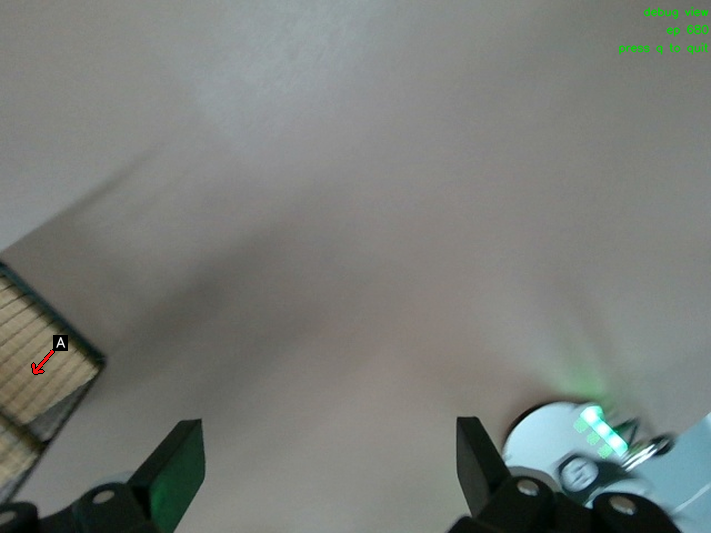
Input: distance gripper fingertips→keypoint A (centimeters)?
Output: 40.8 cm
